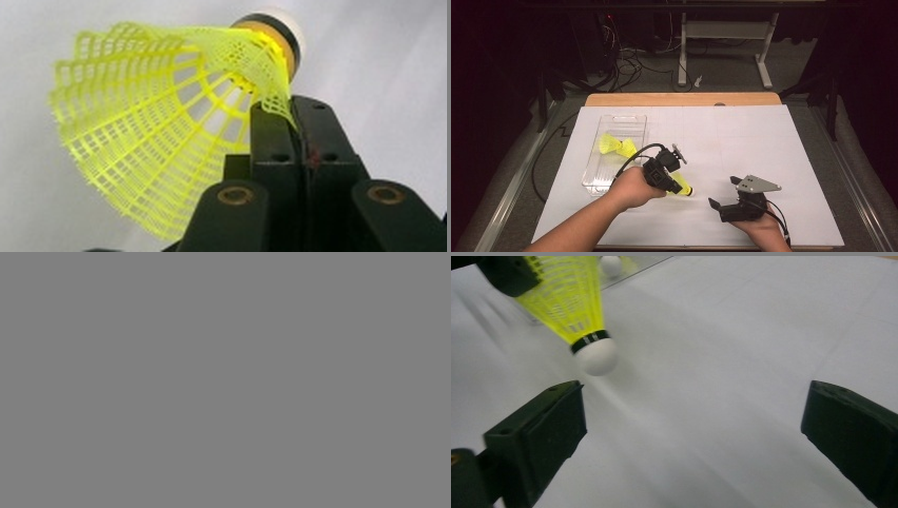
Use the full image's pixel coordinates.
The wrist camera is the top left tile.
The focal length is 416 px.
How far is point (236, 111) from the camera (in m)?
0.168
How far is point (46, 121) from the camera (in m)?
0.162
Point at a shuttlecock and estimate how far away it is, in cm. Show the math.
Pixel: (155, 130)
Edge pixels: (86, 177), (257, 13)
Span in pixels = √((257 - 86)² + (177 - 13)²) = 237 px
Actual span ≈ 7.7 cm
Depth = focal length · actual span / span in pixels = 416 · 7.7 / 237 = 13.5 cm
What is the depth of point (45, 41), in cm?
16.1
